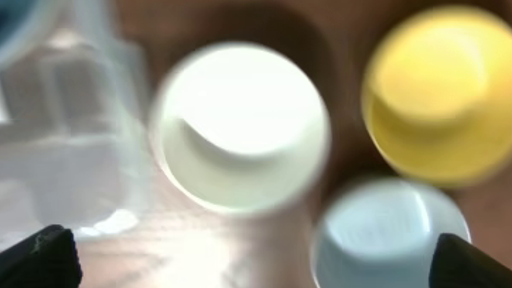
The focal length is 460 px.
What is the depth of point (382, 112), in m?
0.356
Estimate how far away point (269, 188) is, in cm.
36.7
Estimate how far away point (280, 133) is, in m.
0.361
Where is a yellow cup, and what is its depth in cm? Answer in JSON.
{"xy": [451, 82], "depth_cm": 35.0}
